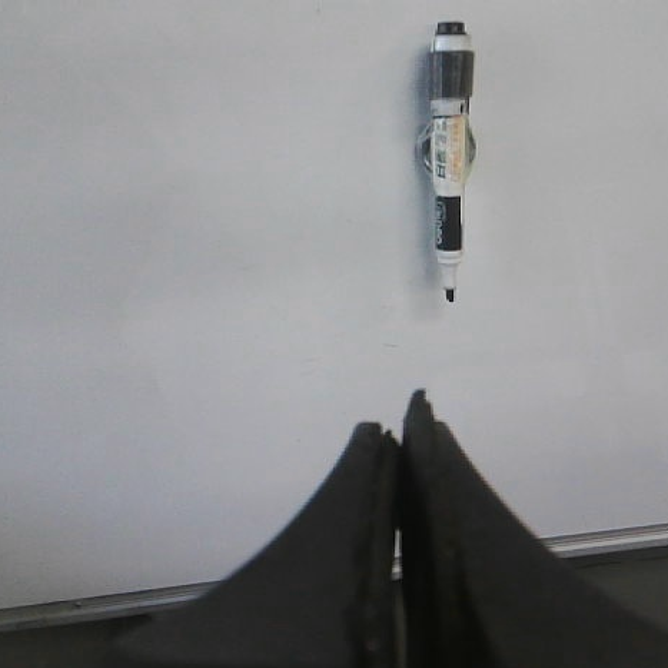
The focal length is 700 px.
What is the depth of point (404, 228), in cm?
38.4
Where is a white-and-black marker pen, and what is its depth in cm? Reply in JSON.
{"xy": [452, 149], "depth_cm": 34.4}
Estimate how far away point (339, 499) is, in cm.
8.6
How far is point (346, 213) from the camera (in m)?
0.379
